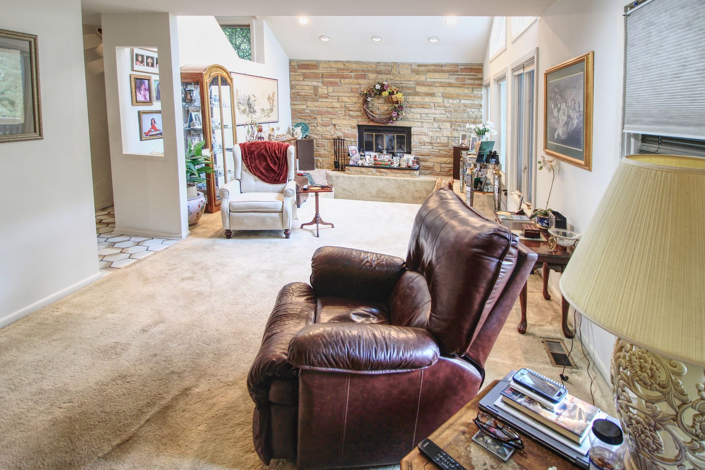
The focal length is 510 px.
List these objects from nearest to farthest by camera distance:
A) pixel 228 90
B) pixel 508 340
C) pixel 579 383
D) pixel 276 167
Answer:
1. pixel 579 383
2. pixel 508 340
3. pixel 276 167
4. pixel 228 90

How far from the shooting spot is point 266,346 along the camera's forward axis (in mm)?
1960

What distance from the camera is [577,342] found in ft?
10.3

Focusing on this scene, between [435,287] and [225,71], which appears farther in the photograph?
[225,71]

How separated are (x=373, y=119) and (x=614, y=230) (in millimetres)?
8230

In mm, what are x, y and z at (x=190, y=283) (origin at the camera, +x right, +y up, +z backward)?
(-1299, -386, -4107)

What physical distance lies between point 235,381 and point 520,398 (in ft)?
5.17

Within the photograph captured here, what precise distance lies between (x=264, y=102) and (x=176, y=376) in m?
6.07

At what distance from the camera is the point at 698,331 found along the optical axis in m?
0.81

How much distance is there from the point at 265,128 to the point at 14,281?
5.19 meters

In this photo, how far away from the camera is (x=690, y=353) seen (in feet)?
2.65

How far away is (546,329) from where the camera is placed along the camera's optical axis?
3.30m

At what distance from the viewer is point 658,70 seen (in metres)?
2.09

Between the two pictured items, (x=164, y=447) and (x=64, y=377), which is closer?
(x=164, y=447)

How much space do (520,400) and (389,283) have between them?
1.17m

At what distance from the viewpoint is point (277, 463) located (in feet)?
6.54

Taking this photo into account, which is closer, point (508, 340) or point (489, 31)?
point (508, 340)

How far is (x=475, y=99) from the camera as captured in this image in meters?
8.59

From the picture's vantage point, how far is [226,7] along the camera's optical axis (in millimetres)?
4504

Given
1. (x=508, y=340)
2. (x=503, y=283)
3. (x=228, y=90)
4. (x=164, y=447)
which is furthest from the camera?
(x=228, y=90)

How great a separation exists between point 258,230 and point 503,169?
3372 millimetres

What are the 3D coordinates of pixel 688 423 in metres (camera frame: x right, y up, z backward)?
(0.64, -0.36, -0.99)

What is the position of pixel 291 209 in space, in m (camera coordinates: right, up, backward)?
(-0.65, 0.28, -5.53)
